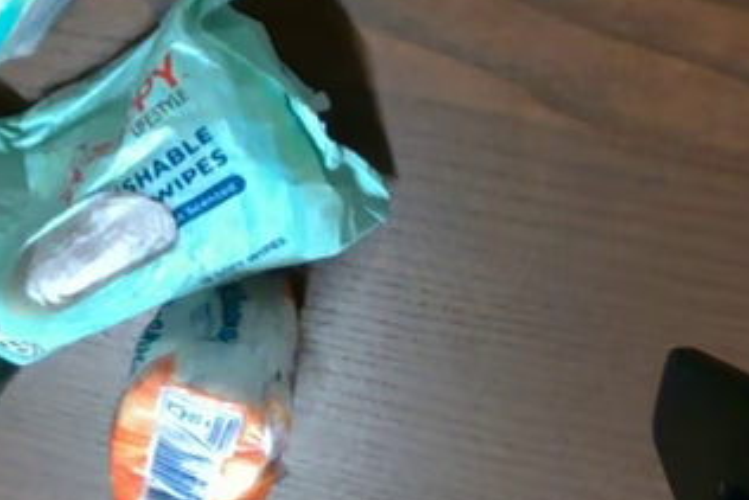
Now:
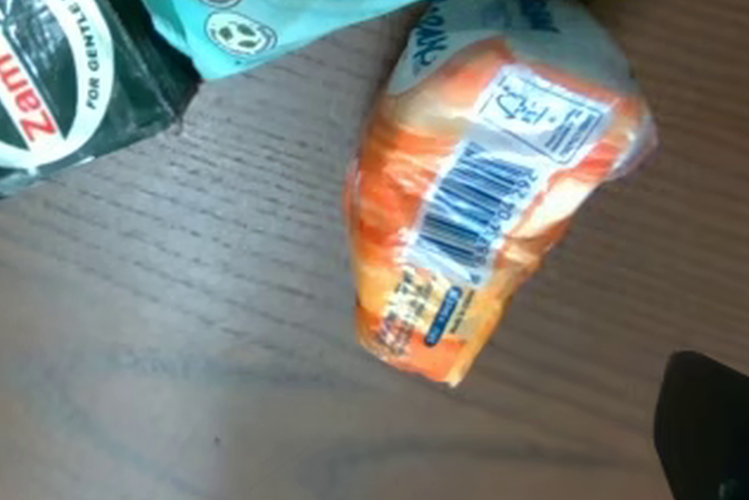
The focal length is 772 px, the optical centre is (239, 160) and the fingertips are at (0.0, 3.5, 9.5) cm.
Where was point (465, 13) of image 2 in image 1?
[181, 316]
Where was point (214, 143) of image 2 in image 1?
[48, 401]
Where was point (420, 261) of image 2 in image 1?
out of view
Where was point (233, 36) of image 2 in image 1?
[9, 346]
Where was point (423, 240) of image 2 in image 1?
out of view
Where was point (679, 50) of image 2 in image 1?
[384, 312]
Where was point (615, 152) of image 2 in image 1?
[256, 445]
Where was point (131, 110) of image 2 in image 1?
out of view
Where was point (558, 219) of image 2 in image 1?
[246, 488]
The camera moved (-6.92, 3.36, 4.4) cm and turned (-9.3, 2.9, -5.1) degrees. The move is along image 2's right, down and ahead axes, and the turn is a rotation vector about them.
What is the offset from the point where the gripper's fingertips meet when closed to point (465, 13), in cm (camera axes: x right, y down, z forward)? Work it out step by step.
Same point in image 1: (181, 316)
Lens distortion: small
With the camera's turn undone = (181, 316) rotated by (9.3, -2.9, 5.1) degrees = (135, 182)
Shift in x = 135 − 465 = -330 px
Pixels from centre = 135 − 239 = -104 px
Depth = (focal length × move right − pixels from centre × move ahead) ÷ shift = (772 × (-6.92) − (-104) × 4.4) ÷ (-330) = (-5342.24 − (-457.6)) ÷ (-330) = -4884.64 ÷ (-330) = 14.8 cm
Right of the camera = (x − centre x) × depth ÷ focal length = (465 − 239) × 14.8 ÷ 772 = 4.3 cm
Down from the camera = (y − centre y) × depth ÷ focal length = (13 − 160) × 14.8 ÷ 772 = -2.8 cm
From the fingertips = (right, down, depth) − fingertips = (4.3, -2.8, 14.8) − (0.0, 3.5, 9.5) = (4.3, -6.3, 5.3) cm
Between the fingers? no
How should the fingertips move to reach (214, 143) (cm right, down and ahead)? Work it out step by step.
Same point in image 1: (48, 401)
Lens distortion: small
With the camera's turn undone = (48, 401) rotated by (9.3, -2.9, 5.1) degrees = (-2, 253)
Shift in x = -2 − 214 = -216 px
Pixels from centre = -2 − 239 = -241 px
Depth = (focal length × move right − pixels from centre × move ahead) ÷ shift = (772 × (-6.92) − (-241) × 4.4) ÷ (-216) = (-5342.24 − (-1060.4)) ÷ (-216) = -4281.84 ÷ (-216) = 19.8 cm
Right of the camera = (x − centre x) × depth ÷ focal length = (214 − 239) × 19.8 ÷ 772 = -0.6 cm
Down from the camera = (y − centre y) × depth ÷ focal length = (143 − 160) × 19.8 ÷ 772 = -0.4 cm
From the fingertips = (right, down, depth) − fingertips = (-0.6, -0.4, 19.8) − (0.0, 3.5, 9.5) = (-0.6, -3.9, 10.3) cm
Between the fingers? no
